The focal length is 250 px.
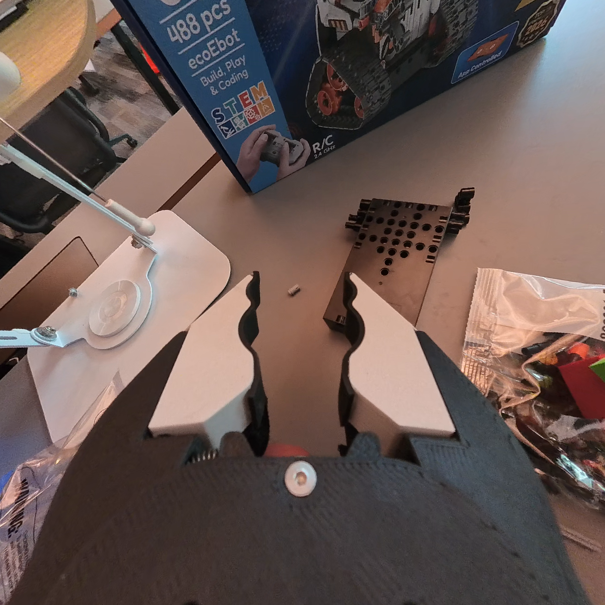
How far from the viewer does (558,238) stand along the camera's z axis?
169 millimetres

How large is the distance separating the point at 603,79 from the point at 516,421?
281 millimetres

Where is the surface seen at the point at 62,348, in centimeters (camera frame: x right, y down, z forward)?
(-25.4, 4.9, 26.8)

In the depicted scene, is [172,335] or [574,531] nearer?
[574,531]

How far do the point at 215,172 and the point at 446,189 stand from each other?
0.259 metres

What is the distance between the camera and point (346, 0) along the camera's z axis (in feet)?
0.541

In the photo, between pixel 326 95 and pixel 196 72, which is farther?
pixel 326 95

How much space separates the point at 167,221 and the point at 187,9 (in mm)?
193

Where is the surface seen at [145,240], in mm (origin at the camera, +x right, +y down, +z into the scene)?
(-161, -63, 260)

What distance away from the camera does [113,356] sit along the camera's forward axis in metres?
0.244

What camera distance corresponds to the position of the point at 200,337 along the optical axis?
0.292 feet

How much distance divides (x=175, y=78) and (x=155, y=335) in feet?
0.658

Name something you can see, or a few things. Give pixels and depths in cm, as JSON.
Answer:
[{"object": "perforated black plate", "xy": [399, 255], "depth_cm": 17.3}, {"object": "grey table", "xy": [491, 157], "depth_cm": 20.7}, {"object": "big blue toy box", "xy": [327, 65], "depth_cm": 19.3}, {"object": "tiny grey pin", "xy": [295, 290], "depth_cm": 21.1}]

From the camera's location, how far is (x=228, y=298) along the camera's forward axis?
0.109m

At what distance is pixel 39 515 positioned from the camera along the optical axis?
0.526 ft

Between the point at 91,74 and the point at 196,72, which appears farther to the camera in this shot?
the point at 91,74

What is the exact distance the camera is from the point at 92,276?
300 mm

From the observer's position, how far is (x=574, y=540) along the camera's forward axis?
11.8 cm
